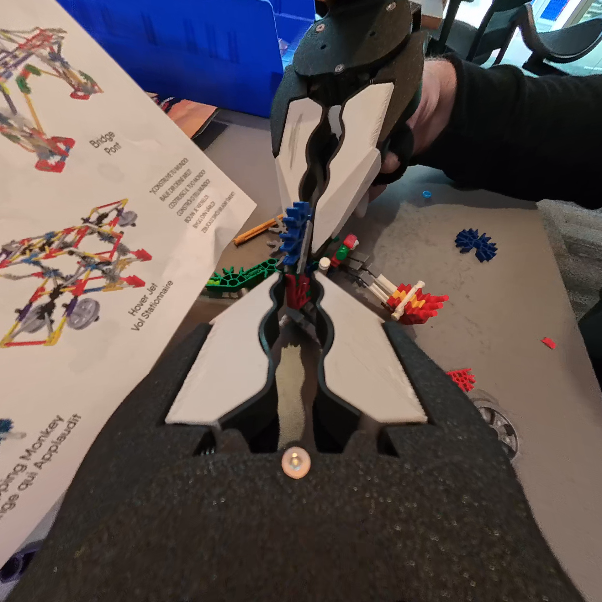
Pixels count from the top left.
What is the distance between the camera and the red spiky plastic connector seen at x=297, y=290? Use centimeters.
Maybe 14.3 cm.
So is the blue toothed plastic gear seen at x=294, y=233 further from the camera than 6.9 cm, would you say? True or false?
true
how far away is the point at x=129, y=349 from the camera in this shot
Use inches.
Approximately 3.2 in.
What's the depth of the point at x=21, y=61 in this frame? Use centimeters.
About 7.4 cm from the camera.
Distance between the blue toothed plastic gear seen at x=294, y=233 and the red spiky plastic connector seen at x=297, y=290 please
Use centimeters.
The distance is about 3.1 cm.
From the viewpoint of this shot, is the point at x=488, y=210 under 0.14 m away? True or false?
false
